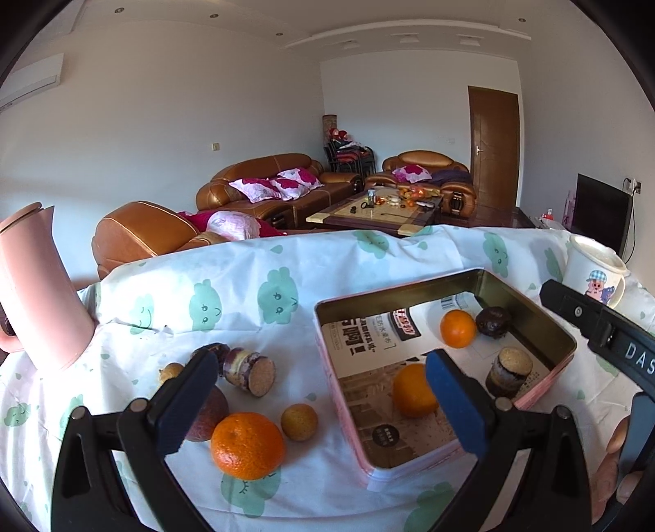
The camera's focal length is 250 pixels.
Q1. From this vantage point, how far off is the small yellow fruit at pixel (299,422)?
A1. 0.15 m.

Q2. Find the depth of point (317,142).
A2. 3.94 m.

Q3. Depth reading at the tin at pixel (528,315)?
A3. 0.18 m.

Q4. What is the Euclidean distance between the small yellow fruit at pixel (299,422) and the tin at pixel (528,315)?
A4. 0.23 m.

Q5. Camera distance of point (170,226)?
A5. 1.00 m.

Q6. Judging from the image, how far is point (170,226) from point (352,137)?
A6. 3.99 m.

